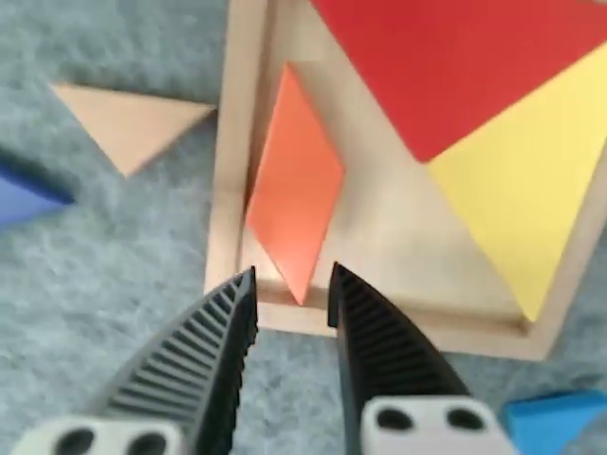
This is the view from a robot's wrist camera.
Q: How far apart, point to point, are the tan triangle at [128, 124] and the orange parallelogram at [296, 190]?
A: ~2.1 inches
Q: I'm checking: the spot at [561, 28] further than 10 inches from the camera? Write 1 for yes and 0 for no.
A: 0
Q: How far apart, point to point, are the spot at [436, 156] and the spot at [24, 232]?
A: Roughly 5.5 inches in a straight line.
Q: Let me know the depth of the tan triangle at [128, 124].
A: 5.1 inches from the camera.
Q: Tell me how far into the scene the orange parallelogram at [296, 190] sits, measured from the camera.
A: The depth is 5.2 inches.
Q: Please report the distance between the lens and the spot at [436, 156].
A: Around 5.3 inches.
